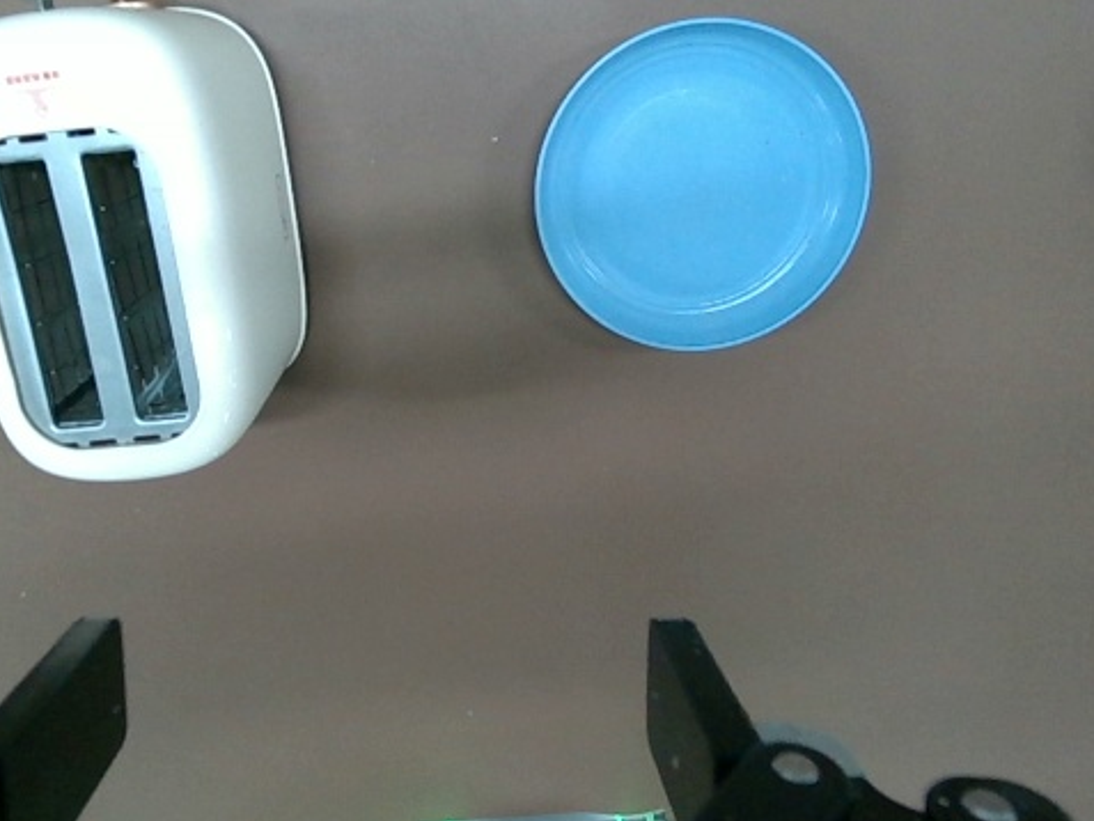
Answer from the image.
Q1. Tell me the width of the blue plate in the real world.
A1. Maybe 7.7 in.

